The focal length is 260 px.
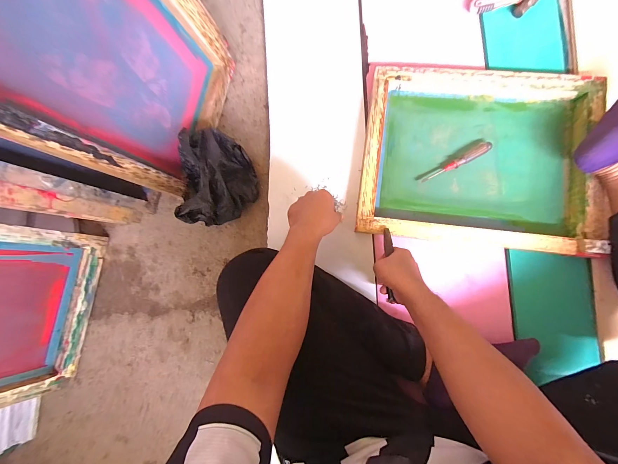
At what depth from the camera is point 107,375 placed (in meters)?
0.612

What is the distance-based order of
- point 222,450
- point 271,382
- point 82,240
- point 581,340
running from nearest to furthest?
point 222,450, point 271,382, point 581,340, point 82,240

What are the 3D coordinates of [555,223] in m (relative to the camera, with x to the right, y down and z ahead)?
(0.501, -0.017, 0.535)

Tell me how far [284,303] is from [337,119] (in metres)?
0.464

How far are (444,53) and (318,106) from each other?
31.5 centimetres

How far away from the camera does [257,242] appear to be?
2.068 ft

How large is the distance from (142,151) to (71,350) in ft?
1.572

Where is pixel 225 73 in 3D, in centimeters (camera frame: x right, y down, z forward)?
(-20.1, -38.3, 63.5)

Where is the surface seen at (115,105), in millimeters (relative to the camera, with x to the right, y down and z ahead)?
(-334, -219, 455)

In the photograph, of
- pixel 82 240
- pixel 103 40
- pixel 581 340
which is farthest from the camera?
pixel 82 240

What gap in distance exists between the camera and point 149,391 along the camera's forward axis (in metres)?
0.604

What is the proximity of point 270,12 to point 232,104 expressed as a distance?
0.247 m

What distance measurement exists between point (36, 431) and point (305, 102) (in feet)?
3.220

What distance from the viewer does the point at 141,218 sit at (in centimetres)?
65.7

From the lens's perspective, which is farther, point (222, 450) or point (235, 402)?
point (235, 402)

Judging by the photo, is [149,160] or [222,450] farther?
[149,160]

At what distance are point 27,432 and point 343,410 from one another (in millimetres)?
705

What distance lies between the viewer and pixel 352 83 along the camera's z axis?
2.055 ft

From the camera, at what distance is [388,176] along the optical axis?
593 millimetres

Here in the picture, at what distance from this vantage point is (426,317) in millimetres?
398

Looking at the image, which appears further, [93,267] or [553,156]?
[93,267]

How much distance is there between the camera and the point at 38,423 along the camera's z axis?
593mm

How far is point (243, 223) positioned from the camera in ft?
2.091
